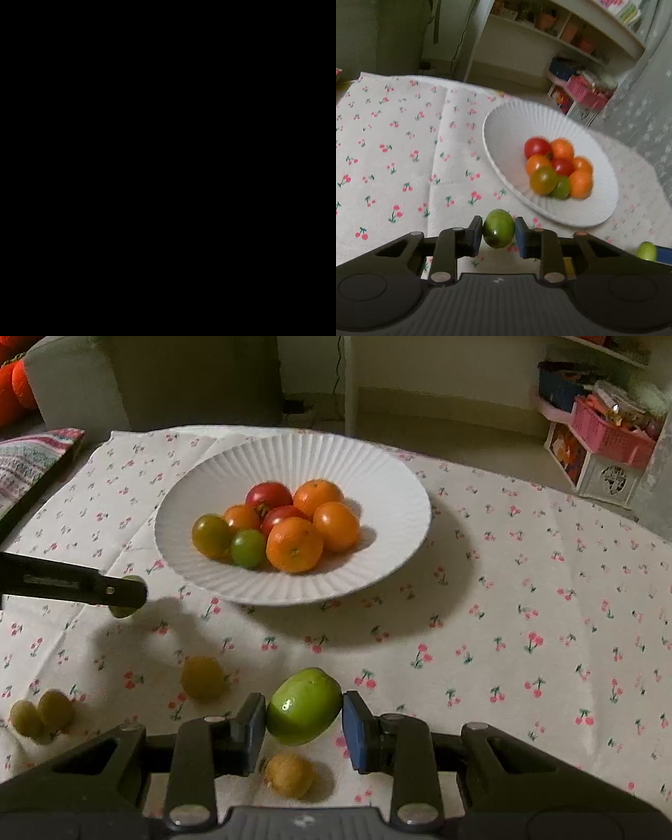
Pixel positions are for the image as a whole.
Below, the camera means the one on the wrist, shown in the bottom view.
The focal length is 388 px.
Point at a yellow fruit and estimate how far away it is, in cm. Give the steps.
Position in the image: (203, 678)
Edges: (181, 675), (229, 685)
Span in the image = sqrt((229 - 181)^2 + (685 - 675)^2) = 49 px
Real span: about 3.0 cm
Depth = focal length * real span / span in the image = 388 * 3.0 / 49 = 23.8 cm
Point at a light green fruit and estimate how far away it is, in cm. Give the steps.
Position in the image: (305, 706)
Edges: (274, 737), (333, 678)
Span in the image = sqrt((333 - 274)^2 + (737 - 678)^2) = 83 px
Real span: about 3.1 cm
Depth = focal length * real span / span in the image = 388 * 3.1 / 83 = 14.5 cm
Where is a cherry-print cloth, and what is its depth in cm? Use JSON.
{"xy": [514, 623], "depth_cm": 25.1}
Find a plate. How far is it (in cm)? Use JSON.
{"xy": [296, 452], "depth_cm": 34.4}
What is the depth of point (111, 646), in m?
0.262
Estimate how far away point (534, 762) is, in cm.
6.9
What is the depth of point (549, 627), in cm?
24.5
